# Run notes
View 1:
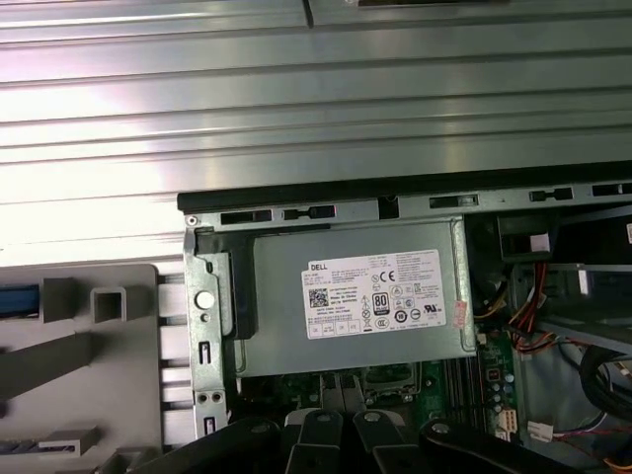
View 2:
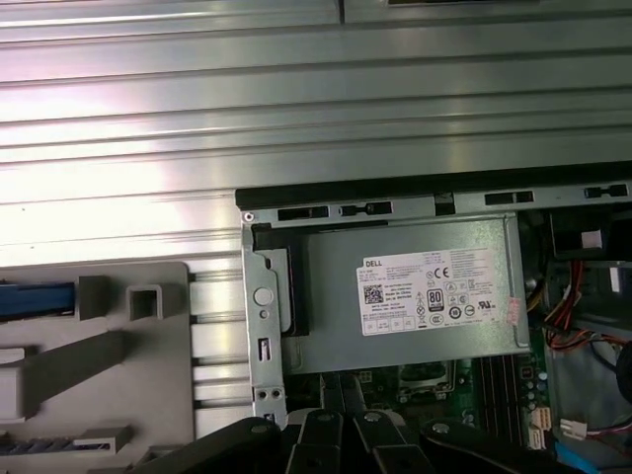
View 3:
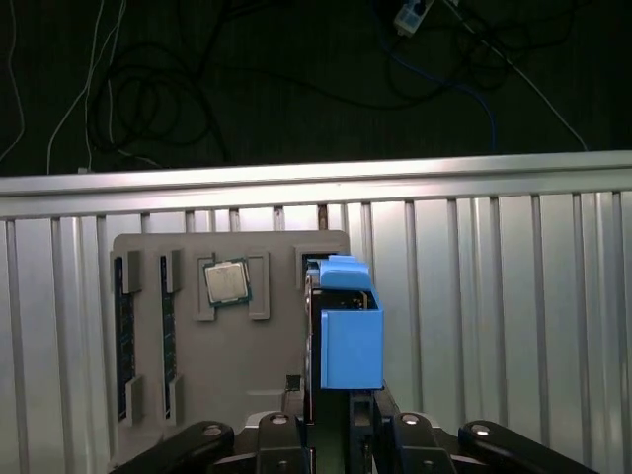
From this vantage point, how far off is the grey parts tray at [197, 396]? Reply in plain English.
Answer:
The depth is 344 mm.
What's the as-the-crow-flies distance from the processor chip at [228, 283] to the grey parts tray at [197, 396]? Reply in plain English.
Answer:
Approximately 107 mm.
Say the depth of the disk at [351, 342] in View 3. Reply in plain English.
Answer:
Somewhere near 119 mm.
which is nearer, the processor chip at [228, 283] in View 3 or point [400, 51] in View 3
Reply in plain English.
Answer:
The processor chip at [228, 283] in View 3, by the look of it.
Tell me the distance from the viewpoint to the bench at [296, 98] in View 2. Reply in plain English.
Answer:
I'd estimate 382 mm.
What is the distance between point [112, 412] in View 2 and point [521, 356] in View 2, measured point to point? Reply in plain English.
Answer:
~379 mm
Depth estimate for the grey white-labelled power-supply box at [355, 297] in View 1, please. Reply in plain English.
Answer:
About 216 mm.
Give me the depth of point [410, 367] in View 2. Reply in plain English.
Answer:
It's roughly 344 mm from the lens.
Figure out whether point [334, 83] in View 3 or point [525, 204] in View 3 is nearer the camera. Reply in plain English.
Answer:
Point [525, 204] in View 3 sits closer.
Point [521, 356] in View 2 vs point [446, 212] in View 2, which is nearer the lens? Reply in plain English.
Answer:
Point [446, 212] in View 2, by the look of it.
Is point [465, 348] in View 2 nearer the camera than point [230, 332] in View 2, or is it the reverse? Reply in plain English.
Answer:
Going with point [465, 348] in View 2.
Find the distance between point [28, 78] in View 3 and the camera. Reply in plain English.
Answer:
The depth is 1177 mm.
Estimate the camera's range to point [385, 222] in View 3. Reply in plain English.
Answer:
I'd say 358 mm.
